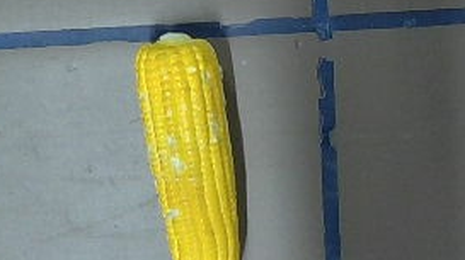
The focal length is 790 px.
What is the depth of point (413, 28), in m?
0.486
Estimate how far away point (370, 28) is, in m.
0.487
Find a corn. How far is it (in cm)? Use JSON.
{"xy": [193, 172], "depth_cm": 45.5}
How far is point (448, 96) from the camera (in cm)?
49.0
